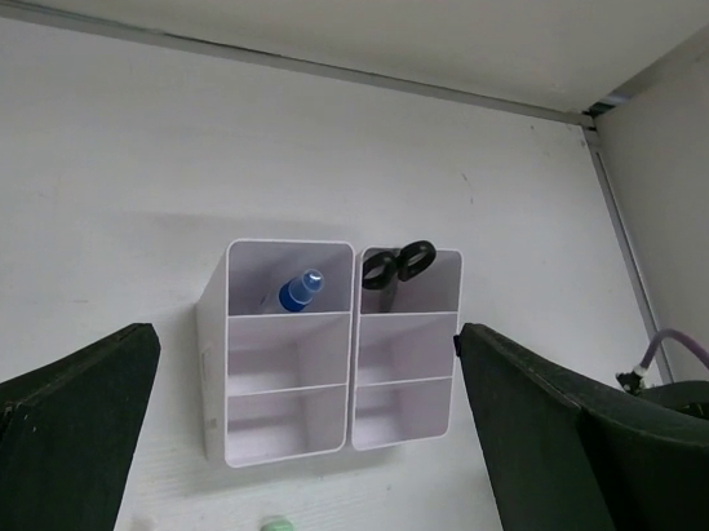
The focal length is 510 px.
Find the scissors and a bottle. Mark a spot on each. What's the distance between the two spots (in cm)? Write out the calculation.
Scissors: pixel (389, 268), depth ≈ 39.1 cm
Bottle: pixel (296, 293), depth ≈ 36.1 cm
Gap across the image ≈ 7.2 cm
Depth gap = 39.1 - 36.1 = 3.0 cm
Total distance = sqrt(gap across the image^2 + depth gap^2) = sqrt(7.2^2 + 3.0^2) = 7.8 cm
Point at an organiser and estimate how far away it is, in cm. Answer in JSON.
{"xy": [274, 368], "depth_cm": 44.8}
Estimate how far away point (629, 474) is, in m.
0.07
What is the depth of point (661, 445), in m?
0.06
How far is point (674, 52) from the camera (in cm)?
69.9
